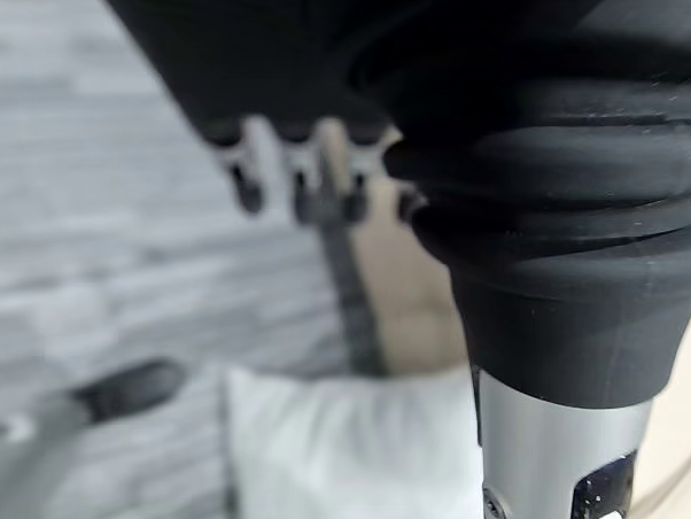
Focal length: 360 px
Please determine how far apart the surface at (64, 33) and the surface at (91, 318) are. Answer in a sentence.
I get 44.0 centimeters.

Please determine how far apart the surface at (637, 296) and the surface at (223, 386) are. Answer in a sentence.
I get 58.2 centimeters.

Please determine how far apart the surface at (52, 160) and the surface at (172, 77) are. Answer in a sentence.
I get 61.2 centimeters.

